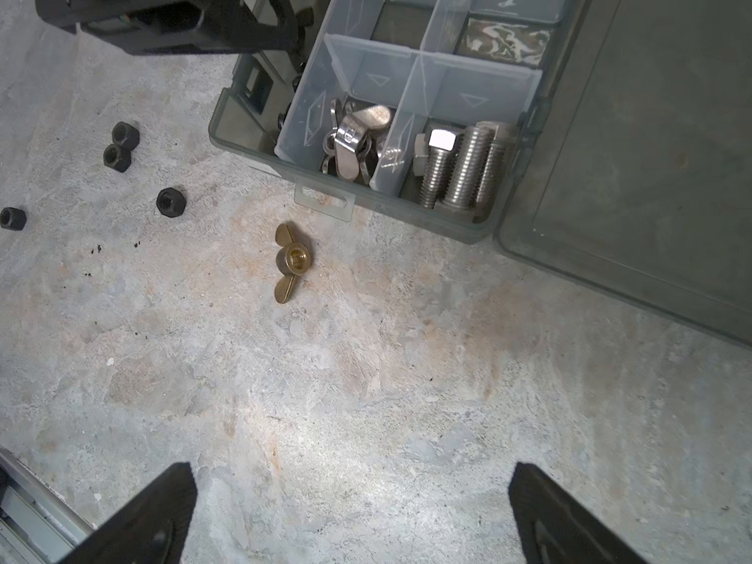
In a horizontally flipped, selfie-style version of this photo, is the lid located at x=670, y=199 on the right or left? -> Left.
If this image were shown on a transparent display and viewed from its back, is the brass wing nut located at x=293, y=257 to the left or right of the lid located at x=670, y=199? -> Right.
